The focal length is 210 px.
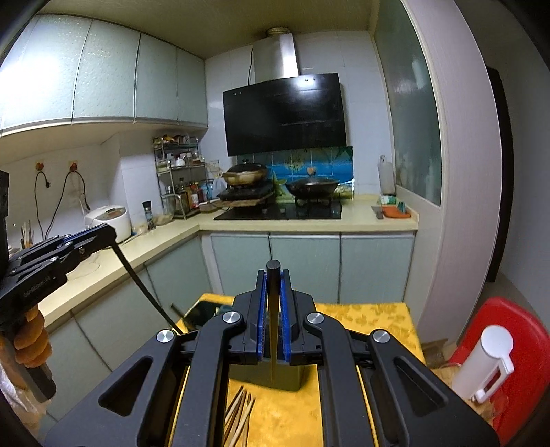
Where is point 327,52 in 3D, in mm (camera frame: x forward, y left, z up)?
(1137, -400, 1287)

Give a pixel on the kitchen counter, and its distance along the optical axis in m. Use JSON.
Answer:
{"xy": [303, 224], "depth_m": 1.028}

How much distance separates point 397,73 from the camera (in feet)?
2.639

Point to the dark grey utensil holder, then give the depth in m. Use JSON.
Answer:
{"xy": [203, 311], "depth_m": 0.392}

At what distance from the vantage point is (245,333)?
7.2 centimetres

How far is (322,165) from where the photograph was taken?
1433 mm

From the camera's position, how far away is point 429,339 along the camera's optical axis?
0.702 m

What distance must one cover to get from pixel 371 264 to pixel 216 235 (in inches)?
34.05

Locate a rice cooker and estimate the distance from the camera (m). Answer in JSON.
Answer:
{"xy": [110, 218], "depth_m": 0.898}

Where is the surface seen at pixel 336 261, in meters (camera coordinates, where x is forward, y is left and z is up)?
(1.028, -0.319, -0.179)

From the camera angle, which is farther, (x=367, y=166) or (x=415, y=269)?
(x=367, y=166)

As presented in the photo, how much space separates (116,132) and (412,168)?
5.663 ft

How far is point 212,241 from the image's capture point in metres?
1.224

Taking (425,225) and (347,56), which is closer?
(425,225)

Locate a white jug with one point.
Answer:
[485, 364]

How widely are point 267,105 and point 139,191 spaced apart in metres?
1.034

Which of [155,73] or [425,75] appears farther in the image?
[155,73]

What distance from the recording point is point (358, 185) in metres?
1.405

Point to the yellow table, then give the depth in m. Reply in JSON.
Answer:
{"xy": [378, 315], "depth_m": 0.495}

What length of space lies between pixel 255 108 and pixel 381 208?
105.5 centimetres

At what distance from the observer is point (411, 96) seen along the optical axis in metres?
0.719

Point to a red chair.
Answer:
[516,320]

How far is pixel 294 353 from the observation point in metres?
0.063
